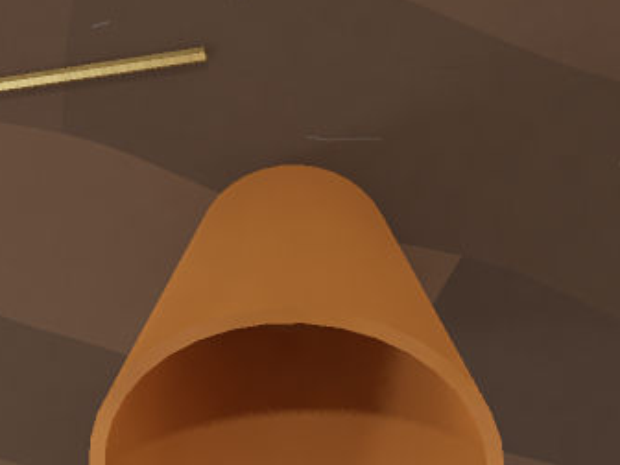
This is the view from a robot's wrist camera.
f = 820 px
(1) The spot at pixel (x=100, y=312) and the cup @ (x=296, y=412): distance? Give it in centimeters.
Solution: 6.9 cm.
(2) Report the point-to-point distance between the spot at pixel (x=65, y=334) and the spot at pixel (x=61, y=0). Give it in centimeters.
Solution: 10.0 cm.
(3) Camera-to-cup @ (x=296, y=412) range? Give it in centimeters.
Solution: 21.6 cm.
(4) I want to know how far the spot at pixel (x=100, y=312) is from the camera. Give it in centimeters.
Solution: 24.2 cm.
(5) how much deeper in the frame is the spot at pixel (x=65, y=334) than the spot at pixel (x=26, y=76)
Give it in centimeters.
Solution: 4.0 cm.
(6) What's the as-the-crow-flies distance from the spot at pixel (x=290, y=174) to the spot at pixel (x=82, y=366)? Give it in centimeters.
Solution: 9.5 cm.
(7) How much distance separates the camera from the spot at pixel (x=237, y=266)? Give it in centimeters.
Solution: 15.8 cm.
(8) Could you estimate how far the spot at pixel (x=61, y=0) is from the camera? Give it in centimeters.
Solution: 20.0 cm.
